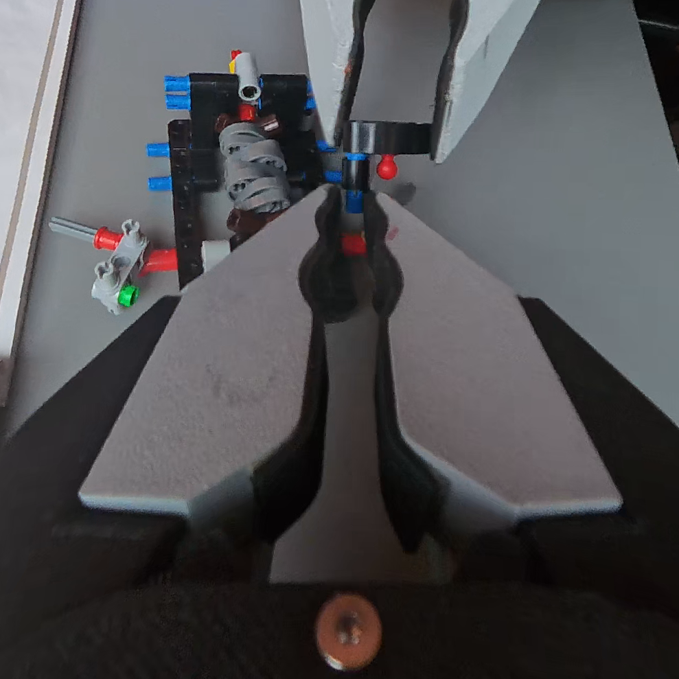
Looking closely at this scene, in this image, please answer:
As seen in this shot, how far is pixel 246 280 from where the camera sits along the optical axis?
0.100 meters

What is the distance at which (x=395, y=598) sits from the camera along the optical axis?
0.188 ft

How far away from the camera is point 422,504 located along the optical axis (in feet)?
0.249

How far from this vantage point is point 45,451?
0.244 ft

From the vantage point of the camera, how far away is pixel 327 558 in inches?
6.68

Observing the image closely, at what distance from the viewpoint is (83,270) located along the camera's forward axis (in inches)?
7.21

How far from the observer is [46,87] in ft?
0.651

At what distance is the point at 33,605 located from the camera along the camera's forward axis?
6.2cm

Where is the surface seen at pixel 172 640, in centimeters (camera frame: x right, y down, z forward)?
(-1.5, 2.6, 5.5)

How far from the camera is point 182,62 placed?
22.1 centimetres
